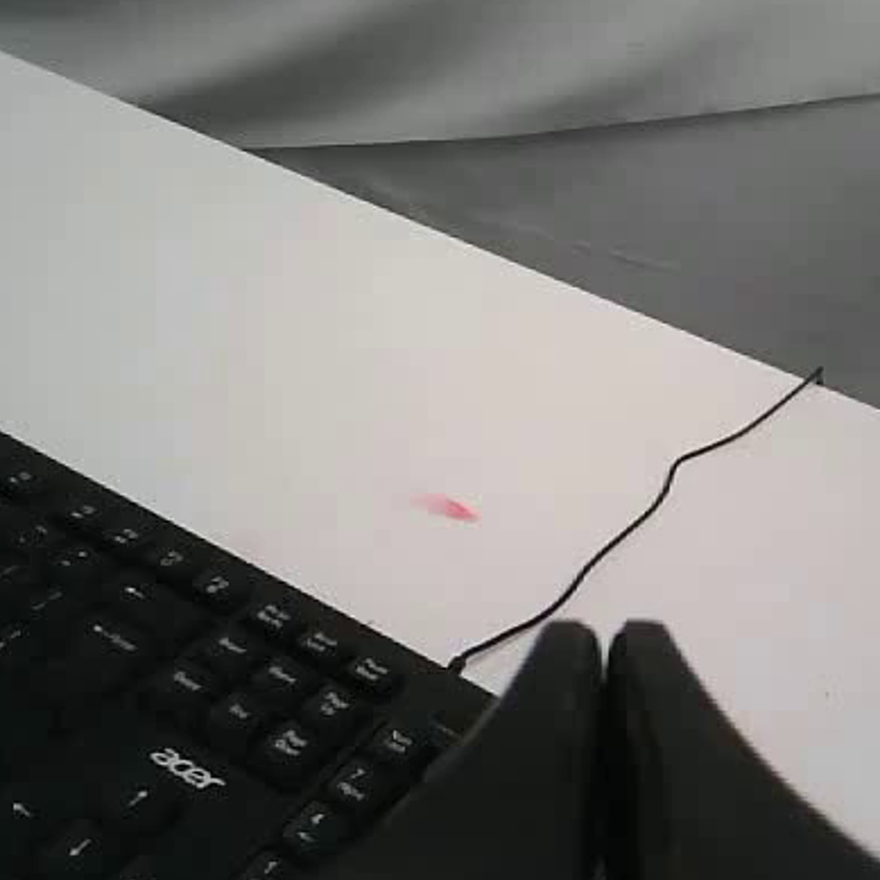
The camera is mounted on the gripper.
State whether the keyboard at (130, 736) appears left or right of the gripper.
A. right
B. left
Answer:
B
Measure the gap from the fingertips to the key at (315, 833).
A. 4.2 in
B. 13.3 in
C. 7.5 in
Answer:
C
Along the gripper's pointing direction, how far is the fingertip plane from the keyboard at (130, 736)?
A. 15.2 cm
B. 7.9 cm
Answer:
A
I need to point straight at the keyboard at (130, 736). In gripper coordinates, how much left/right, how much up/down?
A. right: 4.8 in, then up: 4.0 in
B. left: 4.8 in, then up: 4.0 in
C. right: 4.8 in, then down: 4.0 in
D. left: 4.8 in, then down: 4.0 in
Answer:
D
